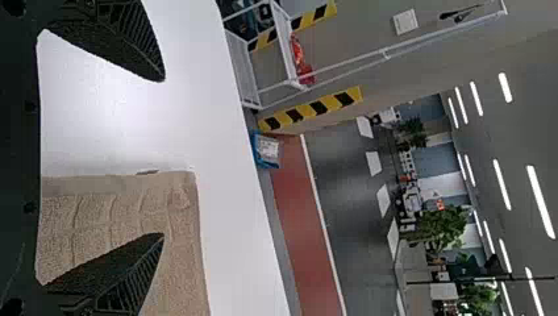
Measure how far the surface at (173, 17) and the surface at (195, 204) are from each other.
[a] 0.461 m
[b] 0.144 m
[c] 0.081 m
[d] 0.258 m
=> d
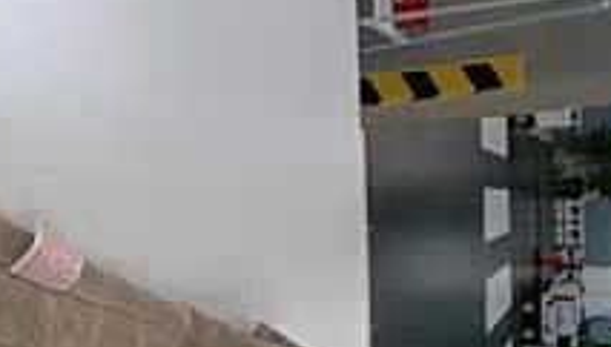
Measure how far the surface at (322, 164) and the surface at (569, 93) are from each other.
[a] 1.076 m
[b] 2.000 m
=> b
